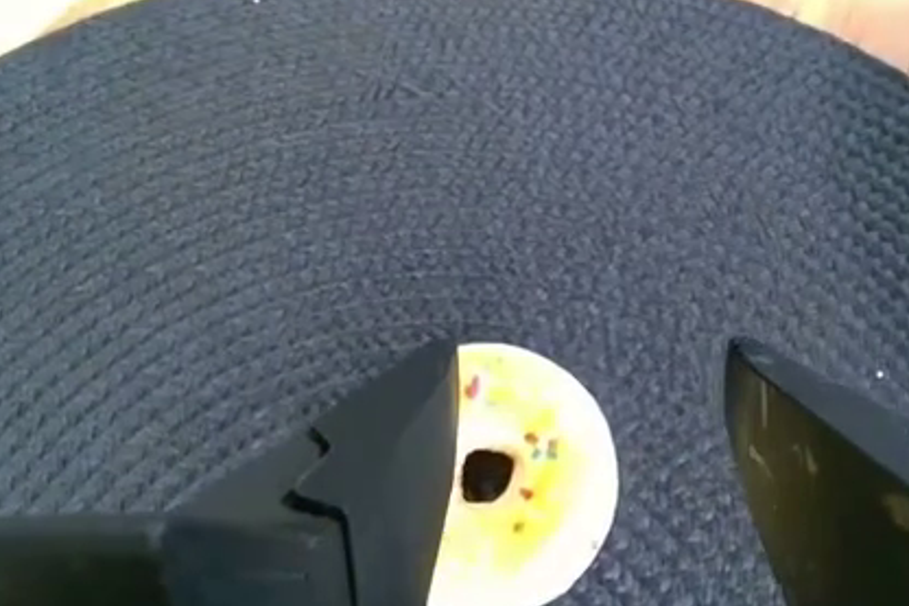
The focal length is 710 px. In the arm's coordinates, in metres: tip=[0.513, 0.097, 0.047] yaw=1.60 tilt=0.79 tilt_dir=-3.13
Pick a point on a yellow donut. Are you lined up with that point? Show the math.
Yellow donut: at (510, 475)
Spot straight below the gripper: (583, 403)
Offset right in the picture: about -0.013 m
Offset up in the picture: about -0.013 m
Picture right, in the arm's axes = (cos(yaw), sin(yaw)) = (cos(1.60), sin(1.60)) = (-0.029, 1.000)
Picture up, in the arm's axes = (-sin(yaw), cos(yaw)) = (-1.000, -0.029)
Move = offset right * picture right + offset up * picture up = -0.013 * (-0.029, 1.000) + (-0.013) * (-1.000, -0.029) = (0.013, -0.013) m
Goal = tip + move = (0.513, 0.097) + (0.013, -0.013) = (0.526, 0.084) m
Length of the move = sqrt(0.013^2 + (-0.013)^2) = 0.018 m
Lined up (within 0.02 m)? 0.018 < 0.02, so yes
